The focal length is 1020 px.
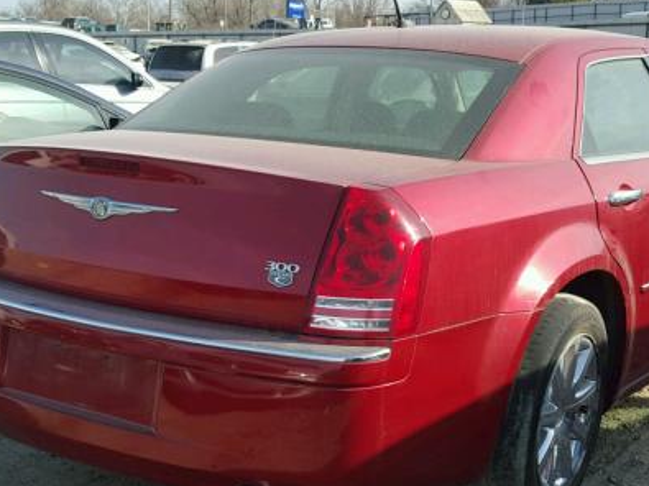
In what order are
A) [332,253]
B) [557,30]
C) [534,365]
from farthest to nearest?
[557,30] → [534,365] → [332,253]

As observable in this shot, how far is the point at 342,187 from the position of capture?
2.55m

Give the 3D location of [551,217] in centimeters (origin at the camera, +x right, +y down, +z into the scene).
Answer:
(68, -8, 302)

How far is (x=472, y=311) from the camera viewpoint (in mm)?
2707

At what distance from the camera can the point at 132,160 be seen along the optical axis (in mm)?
2806

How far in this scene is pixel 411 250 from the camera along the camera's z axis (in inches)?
99.0

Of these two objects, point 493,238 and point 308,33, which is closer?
point 493,238

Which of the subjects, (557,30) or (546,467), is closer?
(546,467)

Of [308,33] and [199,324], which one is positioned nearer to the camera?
[199,324]

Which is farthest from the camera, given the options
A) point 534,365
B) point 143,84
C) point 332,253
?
point 143,84

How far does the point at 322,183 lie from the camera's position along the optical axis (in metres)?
2.58

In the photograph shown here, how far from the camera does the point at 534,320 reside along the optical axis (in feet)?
9.53

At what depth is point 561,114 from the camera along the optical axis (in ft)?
10.9

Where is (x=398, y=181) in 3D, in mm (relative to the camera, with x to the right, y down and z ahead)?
(192, -159, 2634)

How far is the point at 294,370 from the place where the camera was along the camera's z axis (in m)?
2.45

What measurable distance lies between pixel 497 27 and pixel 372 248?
170cm

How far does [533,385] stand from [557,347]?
0.15 meters

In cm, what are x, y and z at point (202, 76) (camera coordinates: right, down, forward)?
(-46, -64, 394)

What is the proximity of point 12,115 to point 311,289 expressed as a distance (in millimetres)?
3798

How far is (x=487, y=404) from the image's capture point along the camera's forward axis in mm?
2815

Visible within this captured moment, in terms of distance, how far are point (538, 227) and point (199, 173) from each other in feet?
3.27

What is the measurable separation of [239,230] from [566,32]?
1.78 meters

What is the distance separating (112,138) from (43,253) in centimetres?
49
